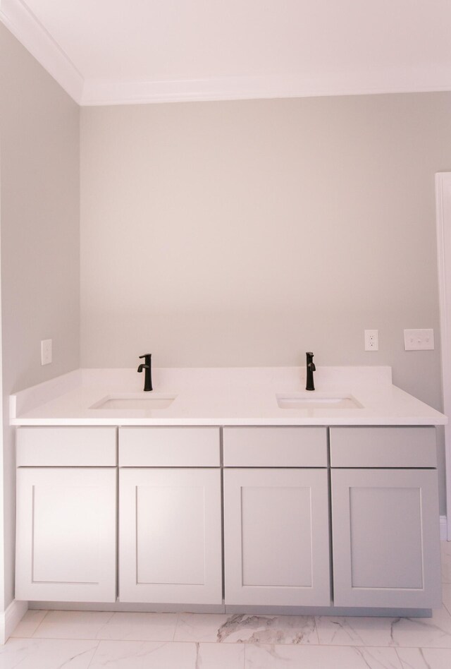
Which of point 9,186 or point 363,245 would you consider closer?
point 9,186

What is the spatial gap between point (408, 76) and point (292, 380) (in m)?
1.71

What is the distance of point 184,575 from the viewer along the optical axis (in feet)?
5.62

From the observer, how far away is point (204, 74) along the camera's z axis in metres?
2.25

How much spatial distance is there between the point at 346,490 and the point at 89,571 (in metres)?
1.09

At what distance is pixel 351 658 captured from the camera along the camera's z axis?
61.2 inches

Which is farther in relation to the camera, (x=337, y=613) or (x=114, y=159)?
(x=114, y=159)

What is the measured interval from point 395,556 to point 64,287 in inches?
76.0

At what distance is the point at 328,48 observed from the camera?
205 centimetres

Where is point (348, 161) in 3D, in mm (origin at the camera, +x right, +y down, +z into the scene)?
(660, -925, 2299)

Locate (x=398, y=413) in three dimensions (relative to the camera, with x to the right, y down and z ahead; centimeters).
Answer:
(69, 32, 172)

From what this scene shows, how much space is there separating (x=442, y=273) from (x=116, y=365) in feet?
5.99

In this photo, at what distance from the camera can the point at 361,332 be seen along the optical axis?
7.56 ft

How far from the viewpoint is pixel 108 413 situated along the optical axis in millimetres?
1794

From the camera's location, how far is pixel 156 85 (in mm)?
2299

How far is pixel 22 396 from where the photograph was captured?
1.80 metres

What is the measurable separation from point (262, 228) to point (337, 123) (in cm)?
69

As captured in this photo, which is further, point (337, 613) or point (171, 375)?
point (171, 375)

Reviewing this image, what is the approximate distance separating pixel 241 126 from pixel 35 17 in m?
1.05

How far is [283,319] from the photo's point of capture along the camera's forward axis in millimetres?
2322

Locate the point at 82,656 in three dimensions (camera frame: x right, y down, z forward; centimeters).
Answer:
(-53, 119, 158)
